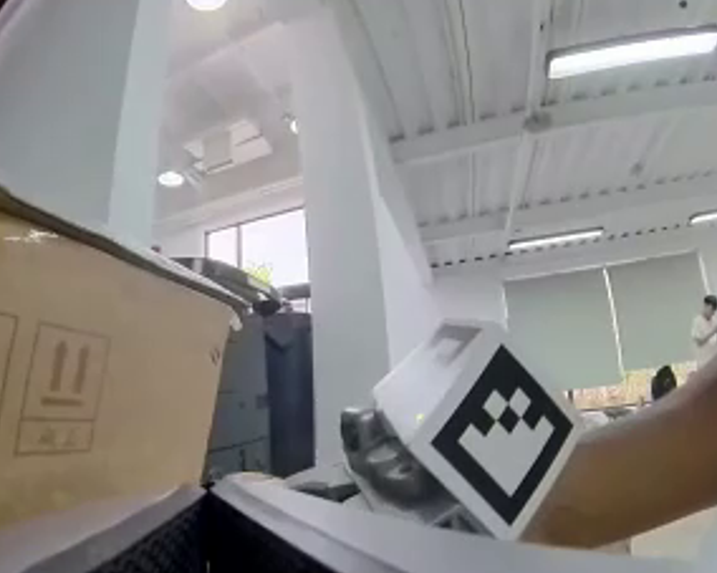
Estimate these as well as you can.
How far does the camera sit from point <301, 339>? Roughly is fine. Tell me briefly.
I'd estimate 1.5 m.
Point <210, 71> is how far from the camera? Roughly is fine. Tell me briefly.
Maybe 2.4 m.
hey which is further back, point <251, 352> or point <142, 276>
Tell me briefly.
I'd go with point <251, 352>.
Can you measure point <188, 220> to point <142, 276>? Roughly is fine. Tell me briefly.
Close to 3.7 m.
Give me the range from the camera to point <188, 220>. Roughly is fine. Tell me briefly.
3.5 m, roughly.
